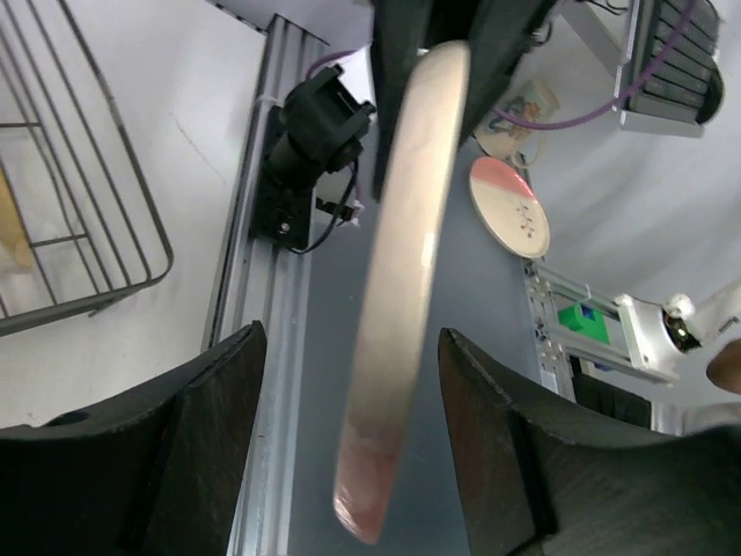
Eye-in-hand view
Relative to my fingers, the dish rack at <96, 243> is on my left.
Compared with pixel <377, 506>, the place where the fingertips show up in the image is higher.
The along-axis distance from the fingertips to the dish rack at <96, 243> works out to 19.4 centimeters.
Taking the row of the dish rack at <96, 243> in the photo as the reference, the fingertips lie below it.
